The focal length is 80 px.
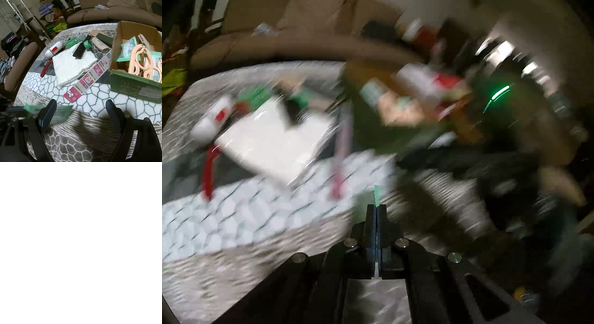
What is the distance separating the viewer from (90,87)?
0.723 feet

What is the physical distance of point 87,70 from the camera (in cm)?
23.8

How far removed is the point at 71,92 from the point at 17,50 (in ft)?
3.40

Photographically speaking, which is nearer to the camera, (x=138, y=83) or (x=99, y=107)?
(x=138, y=83)

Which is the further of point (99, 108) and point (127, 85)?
point (99, 108)

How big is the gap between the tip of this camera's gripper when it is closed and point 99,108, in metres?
0.08

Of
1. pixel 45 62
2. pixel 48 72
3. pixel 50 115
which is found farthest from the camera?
pixel 45 62

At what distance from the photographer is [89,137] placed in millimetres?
154

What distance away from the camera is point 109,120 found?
15.9 centimetres

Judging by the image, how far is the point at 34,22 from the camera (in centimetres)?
101.2

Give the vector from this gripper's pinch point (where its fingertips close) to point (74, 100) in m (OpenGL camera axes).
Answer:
(-0.019, -0.020, -0.086)

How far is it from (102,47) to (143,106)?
0.756ft

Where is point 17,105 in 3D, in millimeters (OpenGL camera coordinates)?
(-362, -139, -316)

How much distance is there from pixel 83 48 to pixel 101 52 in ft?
0.23

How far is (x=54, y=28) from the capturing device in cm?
112.9

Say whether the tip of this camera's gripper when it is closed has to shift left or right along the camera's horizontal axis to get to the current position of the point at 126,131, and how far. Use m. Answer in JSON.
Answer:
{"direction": "right", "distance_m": 0.041}

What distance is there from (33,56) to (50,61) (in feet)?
2.17

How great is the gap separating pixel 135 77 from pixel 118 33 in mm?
181

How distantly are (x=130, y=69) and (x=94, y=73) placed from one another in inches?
3.96

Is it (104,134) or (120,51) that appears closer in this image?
(104,134)

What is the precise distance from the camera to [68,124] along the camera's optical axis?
0.615 ft

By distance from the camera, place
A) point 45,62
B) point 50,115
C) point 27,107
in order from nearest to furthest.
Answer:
1. point 50,115
2. point 27,107
3. point 45,62

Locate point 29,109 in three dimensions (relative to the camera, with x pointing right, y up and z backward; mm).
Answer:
(-91, -50, -108)

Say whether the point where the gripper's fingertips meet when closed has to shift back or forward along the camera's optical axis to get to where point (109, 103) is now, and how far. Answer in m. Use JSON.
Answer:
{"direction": "back", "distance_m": 0.028}

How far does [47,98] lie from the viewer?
0.26 metres

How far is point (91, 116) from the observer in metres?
0.18

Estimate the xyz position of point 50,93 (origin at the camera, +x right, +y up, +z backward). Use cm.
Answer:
(-11.2, -4.5, -26.3)
